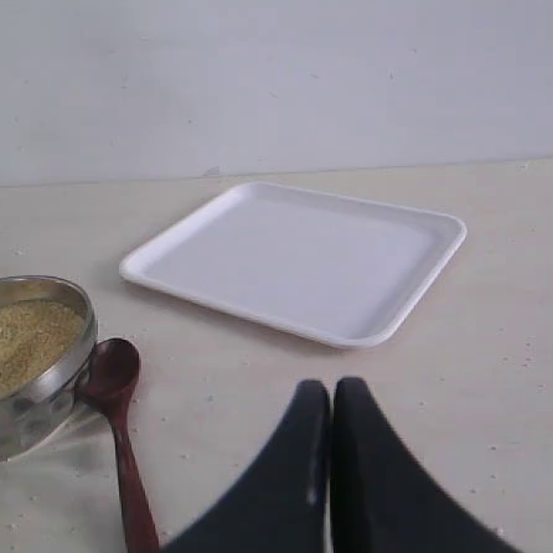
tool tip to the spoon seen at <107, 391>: 31cm
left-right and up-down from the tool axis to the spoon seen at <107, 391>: Left 14cm, down 14cm
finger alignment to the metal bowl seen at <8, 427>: Left 17cm, down 13cm
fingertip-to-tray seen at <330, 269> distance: 39cm
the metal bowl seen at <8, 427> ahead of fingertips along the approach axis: 18cm
